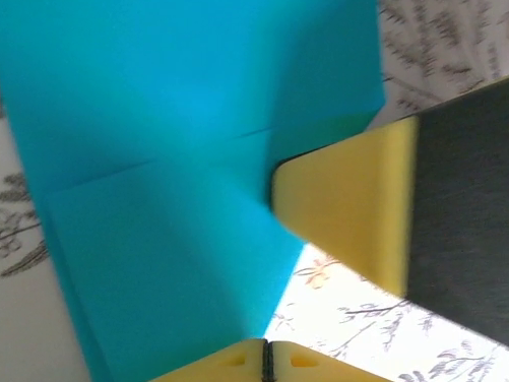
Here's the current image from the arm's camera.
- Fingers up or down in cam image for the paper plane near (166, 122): up
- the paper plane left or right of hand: left
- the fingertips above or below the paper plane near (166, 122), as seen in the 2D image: below
